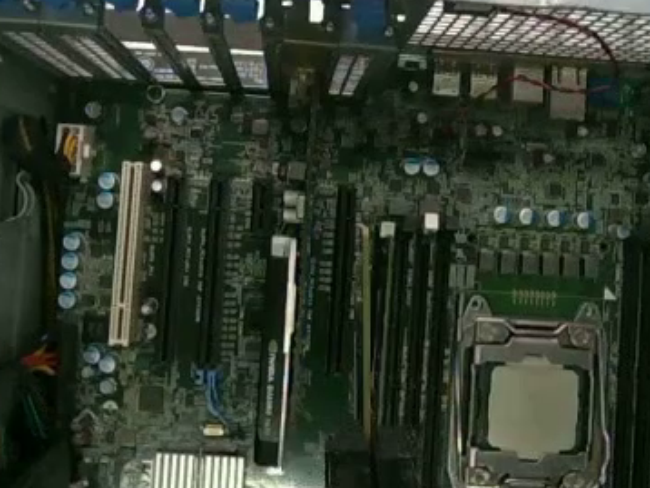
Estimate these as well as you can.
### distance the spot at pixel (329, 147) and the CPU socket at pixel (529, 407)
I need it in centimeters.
They're about 15.7cm apart.

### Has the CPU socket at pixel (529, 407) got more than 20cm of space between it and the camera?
Yep

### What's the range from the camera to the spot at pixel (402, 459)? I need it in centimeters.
The spot at pixel (402, 459) sits about 14.5cm away.

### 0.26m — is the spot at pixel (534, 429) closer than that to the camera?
Nope

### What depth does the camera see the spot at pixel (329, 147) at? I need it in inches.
13.8in or so.

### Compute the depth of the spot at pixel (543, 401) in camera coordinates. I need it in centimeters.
Approximately 35.2cm.

